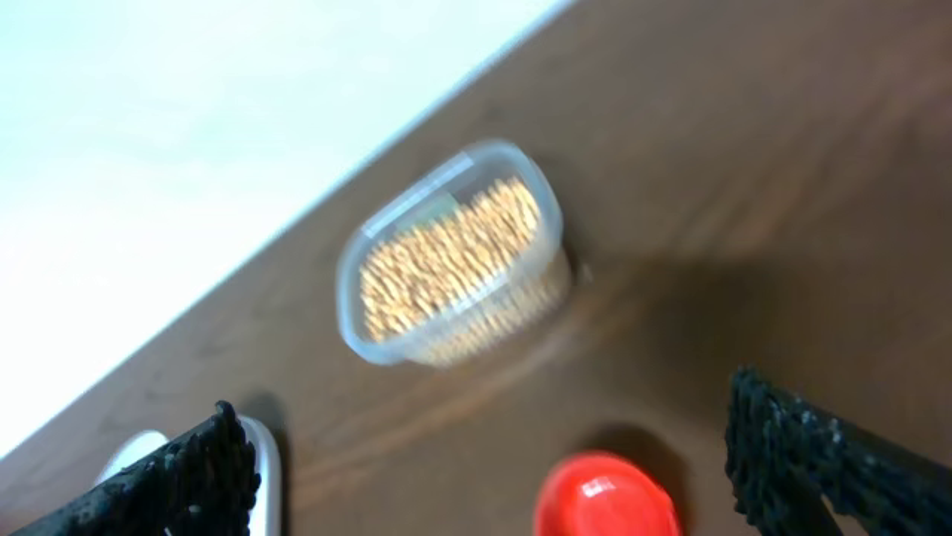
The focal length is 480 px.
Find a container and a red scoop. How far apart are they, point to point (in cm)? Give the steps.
Container: pixel (516, 295), depth ≈ 28.5 cm
Red scoop: pixel (603, 499), depth ≈ 23.0 cm
Gap across the image ≈ 10.1 cm
Depth gap = 28.5 - 23.0 = 5.5 cm
Distance = √(gap across the image² + depth gap²) = √(10.1² + 5.5²) = 11.5 cm
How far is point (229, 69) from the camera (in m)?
0.463
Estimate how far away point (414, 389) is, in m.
0.357
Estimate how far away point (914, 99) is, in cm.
26.1
